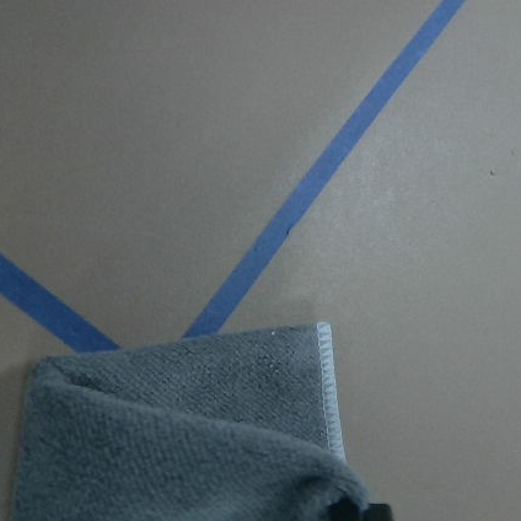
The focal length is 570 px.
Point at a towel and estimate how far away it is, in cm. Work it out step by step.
Location: (207, 428)
Edge pixels: (20, 455), (338, 420)
Size in pixels = √((338 - 20)² + (455 - 420)²) = 320 px
Real size ≈ 11.4 cm
Depth = focal length × real size / size in pixels = 570 × 11.4 / 320 = 20.3 cm
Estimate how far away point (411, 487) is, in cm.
25.4
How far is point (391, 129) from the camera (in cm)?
27.9
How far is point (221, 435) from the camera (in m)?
0.186
